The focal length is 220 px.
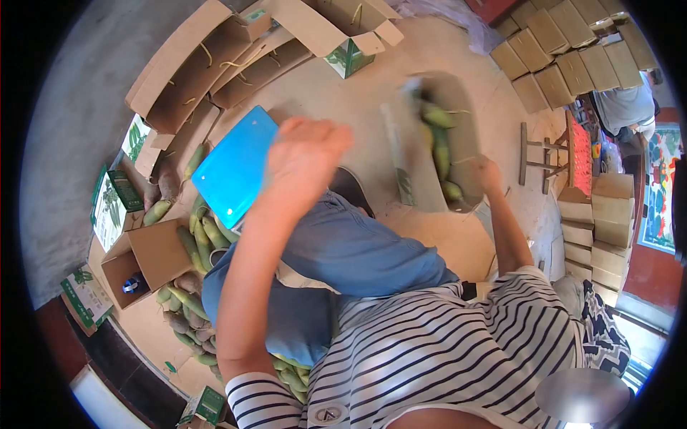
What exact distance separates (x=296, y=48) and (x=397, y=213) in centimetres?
71.4

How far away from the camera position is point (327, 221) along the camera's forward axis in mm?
301

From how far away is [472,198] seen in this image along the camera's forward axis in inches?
21.21

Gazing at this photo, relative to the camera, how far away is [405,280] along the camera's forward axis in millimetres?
375

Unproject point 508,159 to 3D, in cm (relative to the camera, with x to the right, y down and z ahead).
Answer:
(67.6, -22.2, 79.3)

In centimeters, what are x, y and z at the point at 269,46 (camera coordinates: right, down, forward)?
(-26.2, -49.3, 48.9)

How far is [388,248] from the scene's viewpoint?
36.7cm

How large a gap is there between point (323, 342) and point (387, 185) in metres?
0.527

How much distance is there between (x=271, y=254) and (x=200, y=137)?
2.397ft

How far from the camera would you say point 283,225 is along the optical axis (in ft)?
0.685

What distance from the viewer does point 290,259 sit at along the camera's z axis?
0.938 ft

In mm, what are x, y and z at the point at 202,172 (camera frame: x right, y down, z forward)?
(-487, -119, 567)

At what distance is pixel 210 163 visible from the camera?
56.9 centimetres

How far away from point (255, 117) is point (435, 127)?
54.0cm

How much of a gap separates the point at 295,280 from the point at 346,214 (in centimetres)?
52.7

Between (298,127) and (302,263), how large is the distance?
0.598ft

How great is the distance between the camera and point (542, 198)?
835 mm

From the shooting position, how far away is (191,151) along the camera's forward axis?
646 mm
